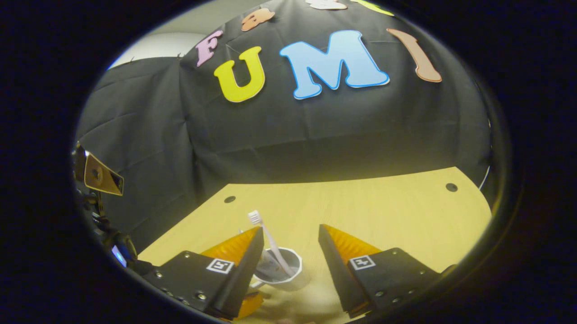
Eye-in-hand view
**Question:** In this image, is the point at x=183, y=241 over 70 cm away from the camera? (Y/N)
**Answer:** N

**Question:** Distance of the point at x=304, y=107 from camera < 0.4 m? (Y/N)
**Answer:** N

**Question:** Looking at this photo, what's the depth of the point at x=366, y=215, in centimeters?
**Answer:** 32 cm

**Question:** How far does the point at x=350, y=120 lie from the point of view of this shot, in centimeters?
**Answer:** 45 cm

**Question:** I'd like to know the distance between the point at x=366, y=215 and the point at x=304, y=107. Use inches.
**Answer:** 19 in

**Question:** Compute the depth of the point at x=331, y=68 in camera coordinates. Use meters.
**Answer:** 0.39 m

